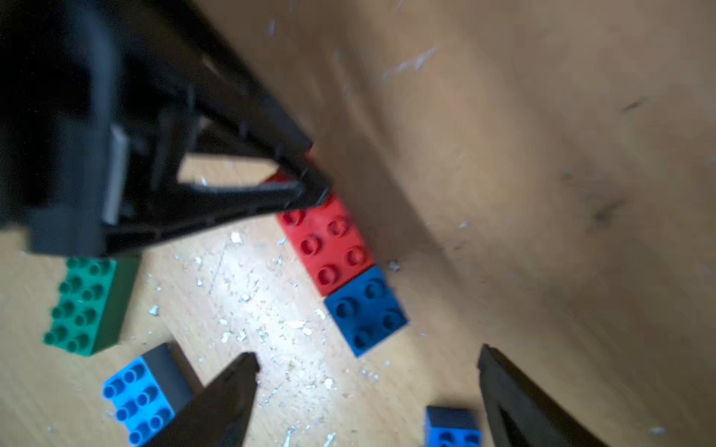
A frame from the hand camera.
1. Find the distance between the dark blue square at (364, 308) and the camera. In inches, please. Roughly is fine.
The dark blue square at (364, 308) appears at a camera distance of 5 inches.
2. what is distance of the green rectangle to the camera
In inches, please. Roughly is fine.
In this image, the depth of the green rectangle is roughly 7 inches.
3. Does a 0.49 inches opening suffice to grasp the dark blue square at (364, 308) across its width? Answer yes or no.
no
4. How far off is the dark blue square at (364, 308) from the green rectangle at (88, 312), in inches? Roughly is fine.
The vector from the green rectangle at (88, 312) to the dark blue square at (364, 308) has a length of 8 inches.
